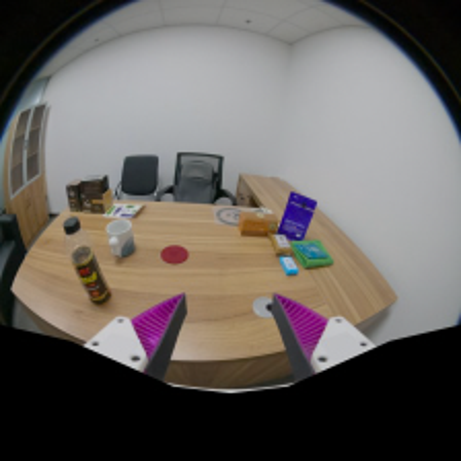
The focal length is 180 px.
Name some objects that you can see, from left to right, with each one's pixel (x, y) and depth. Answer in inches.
small brown box: [91, 202], 25.2 in
dark brown box: [99, 184], 24.1 in
white mug: [120, 231], 20.7 in
black office chair: [138, 173], 59.1 in
red round coaster: [175, 254], 22.0 in
black office chair: [198, 178], 55.5 in
small brown box: [252, 223], 27.4 in
small brown box: [280, 245], 25.1 in
small blue box: [287, 264], 22.7 in
purple pouch: [297, 217], 28.3 in
green packet: [301, 250], 25.3 in

